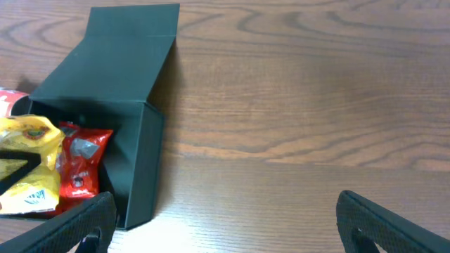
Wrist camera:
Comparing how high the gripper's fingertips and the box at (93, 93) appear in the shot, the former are lower.
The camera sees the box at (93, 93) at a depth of 0.355 m.
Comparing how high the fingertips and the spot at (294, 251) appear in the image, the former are higher.
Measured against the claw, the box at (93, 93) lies left.
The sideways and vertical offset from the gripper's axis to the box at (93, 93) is 0.205 m to the left and 0.031 m down.
